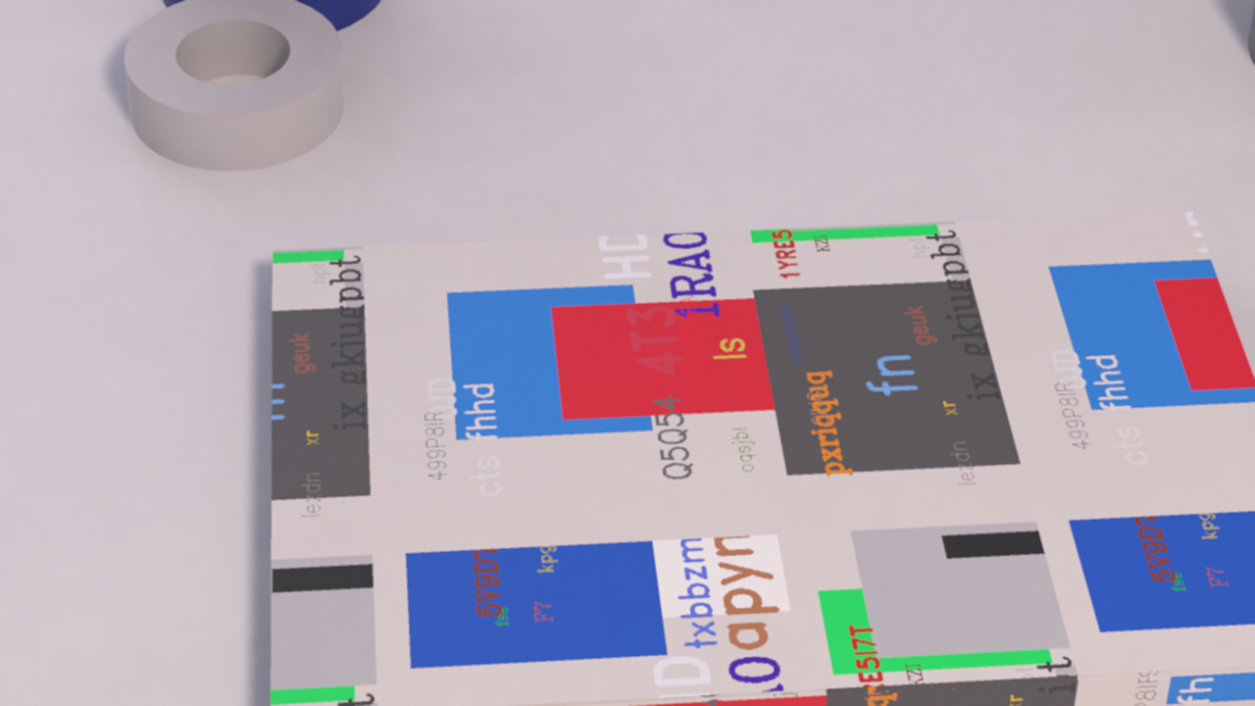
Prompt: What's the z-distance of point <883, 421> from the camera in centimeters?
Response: 75.2 cm.

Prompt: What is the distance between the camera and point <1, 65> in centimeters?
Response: 89.0 cm.

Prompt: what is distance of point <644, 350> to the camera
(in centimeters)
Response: 77.2 cm.

